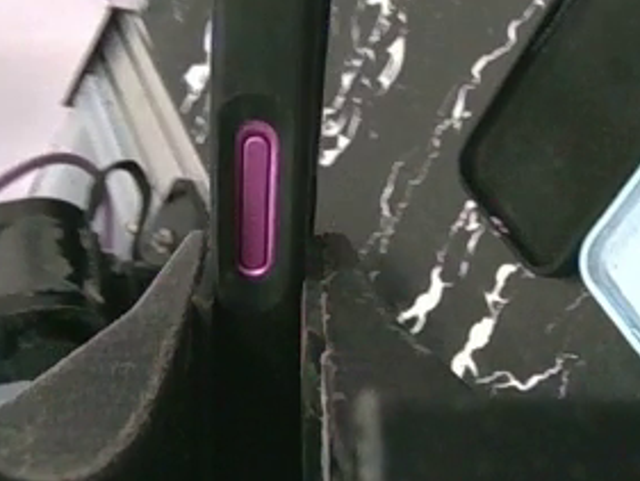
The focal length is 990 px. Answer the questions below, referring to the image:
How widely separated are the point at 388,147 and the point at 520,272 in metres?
0.104

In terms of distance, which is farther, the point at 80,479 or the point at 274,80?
the point at 274,80

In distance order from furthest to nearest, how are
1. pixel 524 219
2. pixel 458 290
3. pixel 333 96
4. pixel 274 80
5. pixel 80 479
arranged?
pixel 333 96, pixel 458 290, pixel 524 219, pixel 274 80, pixel 80 479

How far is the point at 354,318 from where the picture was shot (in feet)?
0.347

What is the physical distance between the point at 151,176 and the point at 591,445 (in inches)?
24.99

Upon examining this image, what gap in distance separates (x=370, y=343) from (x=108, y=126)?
2.149 feet

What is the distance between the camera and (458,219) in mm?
414

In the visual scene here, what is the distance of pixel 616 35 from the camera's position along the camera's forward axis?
1.162 ft

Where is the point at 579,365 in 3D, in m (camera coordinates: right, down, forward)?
(0.092, 0.043, 0.356)

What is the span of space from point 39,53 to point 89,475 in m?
0.726

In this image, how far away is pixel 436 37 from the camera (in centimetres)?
44.1

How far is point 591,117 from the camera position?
35.9 cm

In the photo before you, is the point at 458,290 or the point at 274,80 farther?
the point at 458,290

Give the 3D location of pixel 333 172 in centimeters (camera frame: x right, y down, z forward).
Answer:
(0.7, -3.5, 49.0)

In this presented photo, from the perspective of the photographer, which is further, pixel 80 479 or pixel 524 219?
pixel 524 219

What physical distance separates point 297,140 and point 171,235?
0.507 m

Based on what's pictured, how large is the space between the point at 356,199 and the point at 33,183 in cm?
42.3

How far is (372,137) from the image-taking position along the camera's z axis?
18.46 inches

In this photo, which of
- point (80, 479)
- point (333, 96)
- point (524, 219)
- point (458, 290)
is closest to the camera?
point (80, 479)

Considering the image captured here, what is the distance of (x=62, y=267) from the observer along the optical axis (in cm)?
47.1

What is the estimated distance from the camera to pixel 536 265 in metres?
0.373

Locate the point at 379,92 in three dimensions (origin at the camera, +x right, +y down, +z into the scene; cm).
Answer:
(2.8, -7.1, 46.9)

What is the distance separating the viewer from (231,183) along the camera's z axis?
0.110 meters
